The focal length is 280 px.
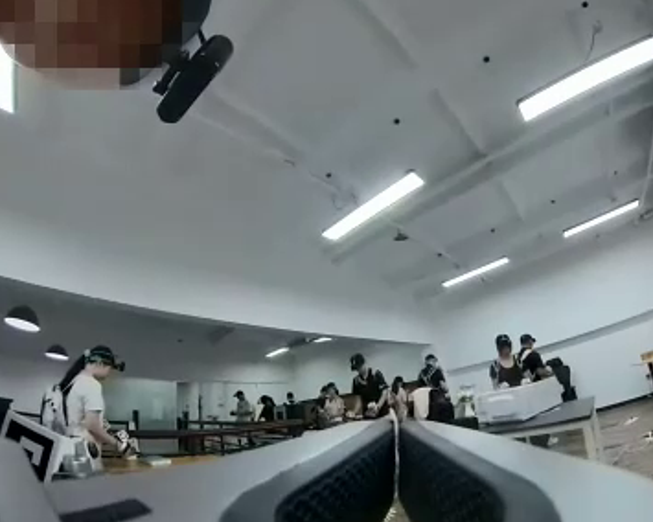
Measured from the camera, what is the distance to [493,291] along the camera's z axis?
4.945 m

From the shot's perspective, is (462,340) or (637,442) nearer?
(637,442)

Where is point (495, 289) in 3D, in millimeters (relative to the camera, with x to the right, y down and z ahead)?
(3394, 548, 4921)

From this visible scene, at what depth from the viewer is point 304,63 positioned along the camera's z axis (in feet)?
7.639

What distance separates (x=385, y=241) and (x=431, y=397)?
272.2 cm

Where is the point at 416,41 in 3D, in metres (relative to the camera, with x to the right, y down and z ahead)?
(0.671, -1.939, 2.023)

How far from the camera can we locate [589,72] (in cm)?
120.7

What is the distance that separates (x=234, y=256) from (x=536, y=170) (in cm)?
411.3

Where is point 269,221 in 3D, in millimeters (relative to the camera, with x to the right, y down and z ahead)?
(-827, -569, 4115)

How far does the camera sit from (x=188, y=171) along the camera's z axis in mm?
3307

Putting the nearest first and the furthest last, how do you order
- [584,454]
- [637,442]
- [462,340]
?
1. [637,442]
2. [584,454]
3. [462,340]

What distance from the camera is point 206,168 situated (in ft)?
10.779

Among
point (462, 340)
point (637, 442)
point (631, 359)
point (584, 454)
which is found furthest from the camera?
point (462, 340)

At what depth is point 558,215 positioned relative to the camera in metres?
3.314

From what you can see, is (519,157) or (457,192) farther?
(457,192)

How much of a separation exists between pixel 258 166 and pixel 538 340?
5364 mm

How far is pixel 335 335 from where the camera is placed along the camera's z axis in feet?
13.447

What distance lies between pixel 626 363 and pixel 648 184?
295.4 cm

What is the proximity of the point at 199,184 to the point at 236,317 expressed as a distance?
1.693 metres

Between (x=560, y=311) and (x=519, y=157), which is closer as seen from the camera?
(x=519, y=157)

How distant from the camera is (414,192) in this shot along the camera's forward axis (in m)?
3.574

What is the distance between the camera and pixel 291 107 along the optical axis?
8.880 ft

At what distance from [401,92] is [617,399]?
5.614 meters
